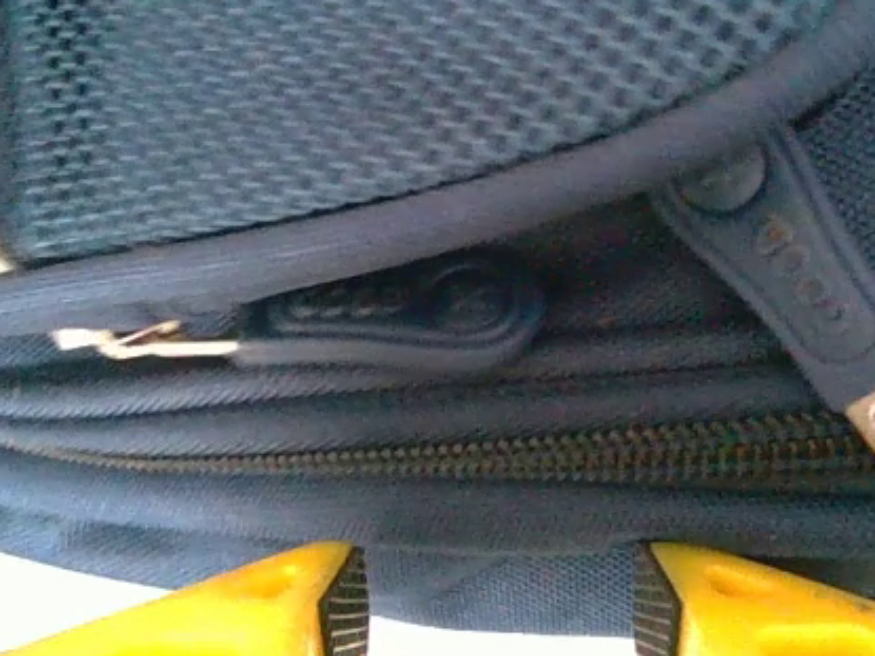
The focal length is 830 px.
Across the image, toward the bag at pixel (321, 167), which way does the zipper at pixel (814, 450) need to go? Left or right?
Left.
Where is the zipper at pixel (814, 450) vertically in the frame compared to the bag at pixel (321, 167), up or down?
Down.
